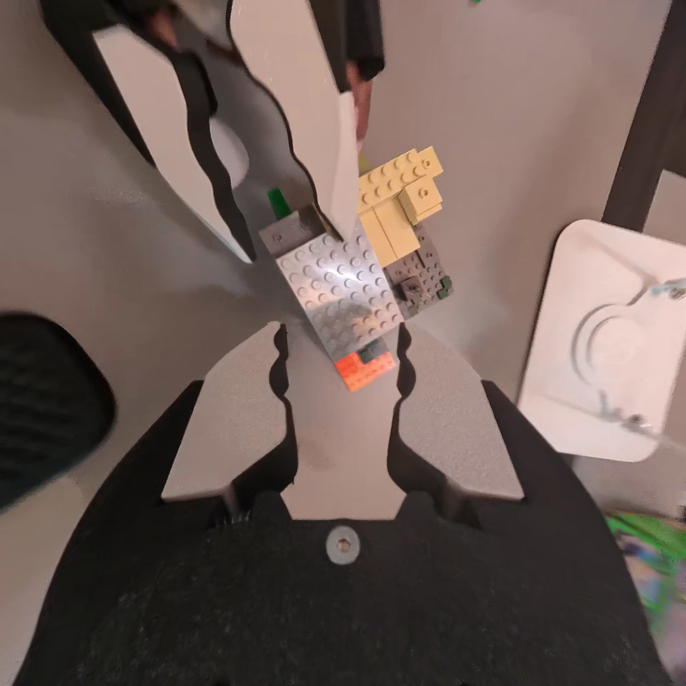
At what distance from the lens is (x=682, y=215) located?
0.289m

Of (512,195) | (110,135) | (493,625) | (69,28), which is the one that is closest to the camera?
(493,625)

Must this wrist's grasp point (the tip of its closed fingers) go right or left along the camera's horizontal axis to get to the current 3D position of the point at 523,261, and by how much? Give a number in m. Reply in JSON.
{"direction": "right", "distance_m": 0.172}

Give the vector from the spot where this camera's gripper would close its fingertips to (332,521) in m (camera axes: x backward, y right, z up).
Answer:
(0.091, -0.002, -0.041)

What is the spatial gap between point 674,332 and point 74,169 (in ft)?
1.849

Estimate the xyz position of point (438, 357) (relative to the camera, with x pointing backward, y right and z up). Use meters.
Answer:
(-0.102, 0.034, -0.005)

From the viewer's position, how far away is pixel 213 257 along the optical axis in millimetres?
240

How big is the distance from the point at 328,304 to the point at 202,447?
98 mm

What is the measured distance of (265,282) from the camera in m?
0.247

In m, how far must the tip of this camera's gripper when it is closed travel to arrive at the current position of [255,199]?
0.163

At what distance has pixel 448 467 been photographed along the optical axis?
0.066m

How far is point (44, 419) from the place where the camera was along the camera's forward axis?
217 millimetres

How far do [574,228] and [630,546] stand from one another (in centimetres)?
31.1

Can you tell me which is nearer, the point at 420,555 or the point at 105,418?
the point at 420,555

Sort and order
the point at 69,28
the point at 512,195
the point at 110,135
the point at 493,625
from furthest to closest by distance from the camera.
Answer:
1. the point at 512,195
2. the point at 110,135
3. the point at 69,28
4. the point at 493,625

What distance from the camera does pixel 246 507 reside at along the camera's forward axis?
0.067 m

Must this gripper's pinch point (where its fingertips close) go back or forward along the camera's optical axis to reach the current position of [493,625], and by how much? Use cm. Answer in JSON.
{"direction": "back", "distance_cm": 10.3}

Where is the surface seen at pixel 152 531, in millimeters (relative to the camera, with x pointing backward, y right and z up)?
(-55, -36, -36)

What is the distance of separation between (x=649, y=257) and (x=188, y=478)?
0.419 meters

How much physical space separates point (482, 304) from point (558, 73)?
0.216m

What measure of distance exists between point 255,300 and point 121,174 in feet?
0.455

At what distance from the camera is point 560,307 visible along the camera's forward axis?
27.8cm

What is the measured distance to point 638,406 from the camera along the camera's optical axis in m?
0.296

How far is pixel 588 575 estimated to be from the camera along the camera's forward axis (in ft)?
0.161

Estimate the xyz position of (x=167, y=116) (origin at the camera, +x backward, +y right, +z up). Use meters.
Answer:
(-0.114, -0.070, 0.090)

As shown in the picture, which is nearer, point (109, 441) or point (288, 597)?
point (288, 597)
